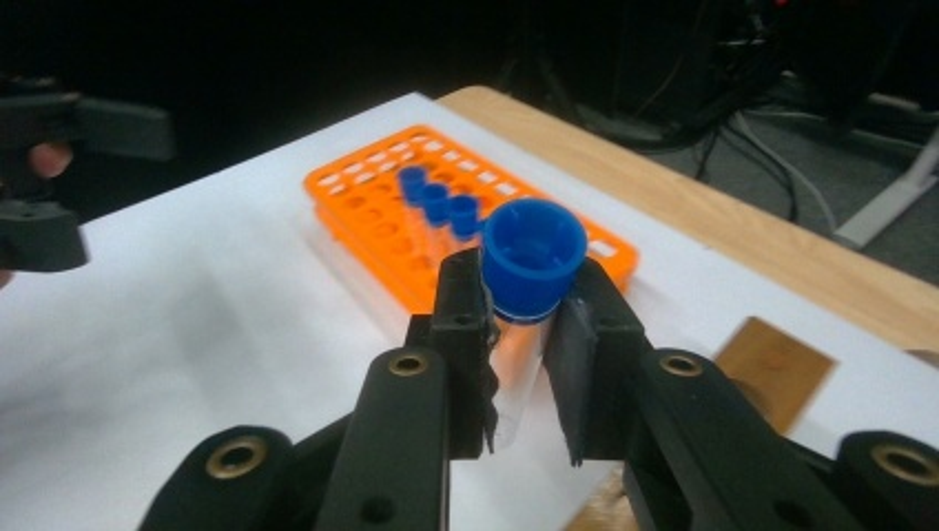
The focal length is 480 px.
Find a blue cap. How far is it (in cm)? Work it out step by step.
Location: (523, 304)
Edges: (529, 322), (537, 200)
Size in the image = √((537 - 529)² + (322 - 200)²) = 122 px
Real size ≈ 2.1 cm
Distance = focal length × real size / size in the image = 480 × 2.1 / 122 = 8.3 cm
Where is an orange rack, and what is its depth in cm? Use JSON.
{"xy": [351, 186], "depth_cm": 37.5}
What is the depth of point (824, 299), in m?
0.342
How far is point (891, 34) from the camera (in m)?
1.179
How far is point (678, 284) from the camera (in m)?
0.338
